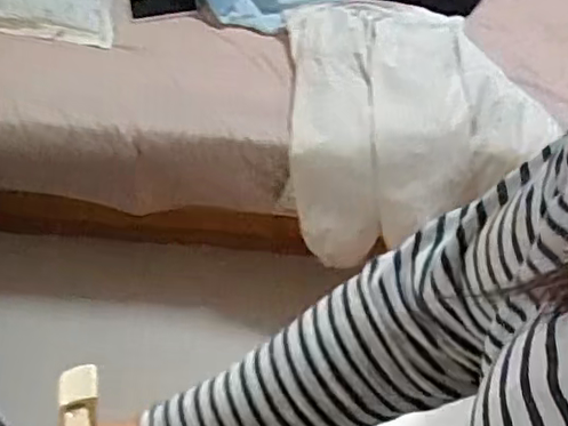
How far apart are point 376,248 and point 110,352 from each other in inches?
26.52

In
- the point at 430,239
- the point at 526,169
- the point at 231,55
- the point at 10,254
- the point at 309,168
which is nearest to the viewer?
the point at 526,169

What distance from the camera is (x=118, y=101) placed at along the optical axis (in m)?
1.368

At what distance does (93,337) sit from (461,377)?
1.344 metres

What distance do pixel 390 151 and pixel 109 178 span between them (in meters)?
0.577

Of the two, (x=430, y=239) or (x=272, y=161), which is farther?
(x=272, y=161)

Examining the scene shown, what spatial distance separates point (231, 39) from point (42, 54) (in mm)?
409

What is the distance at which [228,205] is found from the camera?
1.500 meters

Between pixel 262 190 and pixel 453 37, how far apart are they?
522 millimetres

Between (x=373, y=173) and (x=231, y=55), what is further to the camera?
(x=231, y=55)

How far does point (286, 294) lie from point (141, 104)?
2.098 feet

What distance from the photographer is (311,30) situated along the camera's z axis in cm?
147.6

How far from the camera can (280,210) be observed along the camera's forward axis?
1524mm

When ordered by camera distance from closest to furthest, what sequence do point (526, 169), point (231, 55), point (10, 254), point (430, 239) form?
point (526, 169), point (430, 239), point (231, 55), point (10, 254)

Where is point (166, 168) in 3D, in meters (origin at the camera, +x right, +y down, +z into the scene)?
(-0.242, -0.094, 1.405)

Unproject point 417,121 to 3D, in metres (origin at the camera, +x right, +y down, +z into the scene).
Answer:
(0.262, -0.182, 1.345)

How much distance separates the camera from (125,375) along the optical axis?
1.650m

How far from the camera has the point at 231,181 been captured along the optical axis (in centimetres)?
144.6

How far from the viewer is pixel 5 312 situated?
1571mm

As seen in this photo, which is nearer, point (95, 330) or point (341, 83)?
point (341, 83)

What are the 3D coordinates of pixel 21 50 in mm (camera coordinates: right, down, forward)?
(-565, -349, 1438)

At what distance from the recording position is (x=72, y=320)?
162.1 cm

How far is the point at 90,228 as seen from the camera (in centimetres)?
164.8
